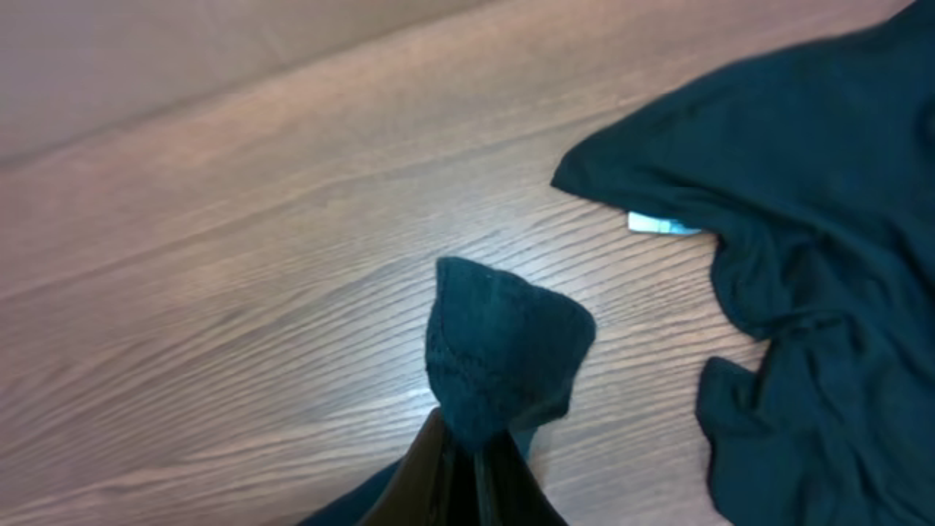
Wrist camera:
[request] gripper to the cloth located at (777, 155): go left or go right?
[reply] right
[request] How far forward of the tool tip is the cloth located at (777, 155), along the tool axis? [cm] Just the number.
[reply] 33.7
